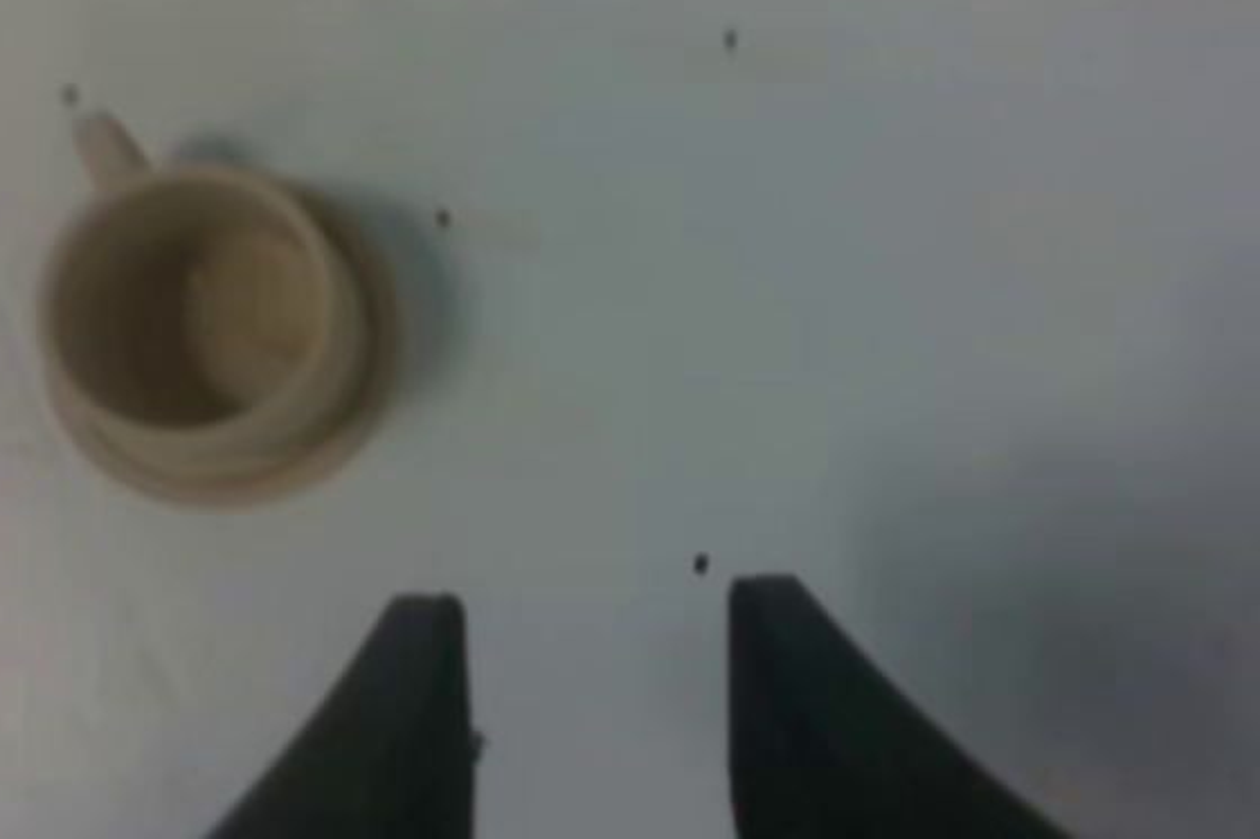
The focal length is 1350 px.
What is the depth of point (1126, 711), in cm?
28.0
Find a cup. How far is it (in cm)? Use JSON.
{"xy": [217, 309], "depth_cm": 29.4}
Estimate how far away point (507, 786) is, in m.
0.281
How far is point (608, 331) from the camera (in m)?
0.306
